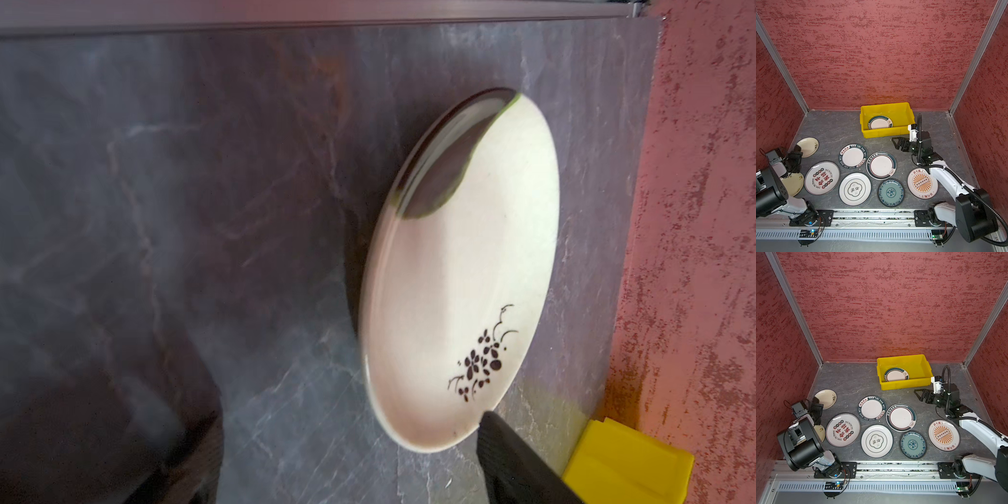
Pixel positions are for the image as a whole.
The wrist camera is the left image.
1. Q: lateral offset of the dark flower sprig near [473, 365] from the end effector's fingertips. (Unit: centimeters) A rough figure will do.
7 centimetres to the right, more or less.
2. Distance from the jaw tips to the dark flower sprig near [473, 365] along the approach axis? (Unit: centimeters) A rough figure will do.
7 centimetres from the fingertips.
